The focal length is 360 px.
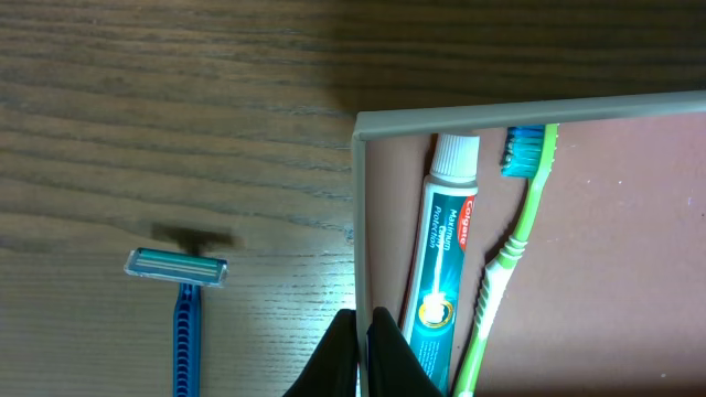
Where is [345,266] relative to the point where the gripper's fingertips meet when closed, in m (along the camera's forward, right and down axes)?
(0.076, -0.004, -0.002)

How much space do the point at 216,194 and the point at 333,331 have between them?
0.109 metres

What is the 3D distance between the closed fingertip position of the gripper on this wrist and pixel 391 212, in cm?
6.5

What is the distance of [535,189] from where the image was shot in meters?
0.145

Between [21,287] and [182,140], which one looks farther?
[21,287]

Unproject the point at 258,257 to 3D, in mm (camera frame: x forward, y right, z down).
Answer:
(171, -47, 28)

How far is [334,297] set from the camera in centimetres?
17.6

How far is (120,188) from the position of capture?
164 mm

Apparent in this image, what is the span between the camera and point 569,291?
0.546ft

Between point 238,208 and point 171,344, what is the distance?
86 millimetres

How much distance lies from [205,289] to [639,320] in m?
0.211

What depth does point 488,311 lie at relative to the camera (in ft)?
0.533

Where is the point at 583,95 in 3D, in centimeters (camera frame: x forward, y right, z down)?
(14.8, 9.4, -4.3)

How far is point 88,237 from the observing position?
172 millimetres

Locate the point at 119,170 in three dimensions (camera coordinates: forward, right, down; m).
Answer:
(0.162, -0.108, -0.013)

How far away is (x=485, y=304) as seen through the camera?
16.1 cm

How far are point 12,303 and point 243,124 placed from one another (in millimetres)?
157

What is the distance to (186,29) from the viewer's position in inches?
5.74

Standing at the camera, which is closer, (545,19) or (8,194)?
(545,19)

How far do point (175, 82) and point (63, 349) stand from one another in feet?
0.514

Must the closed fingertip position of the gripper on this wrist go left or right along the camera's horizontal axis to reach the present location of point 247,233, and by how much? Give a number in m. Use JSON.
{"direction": "left", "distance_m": 0.050}

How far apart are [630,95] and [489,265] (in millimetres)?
91

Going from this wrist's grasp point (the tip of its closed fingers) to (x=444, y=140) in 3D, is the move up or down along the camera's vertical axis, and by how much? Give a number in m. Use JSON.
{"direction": "up", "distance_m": 0.055}

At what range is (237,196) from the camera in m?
0.164

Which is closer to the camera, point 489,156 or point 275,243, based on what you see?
point 489,156
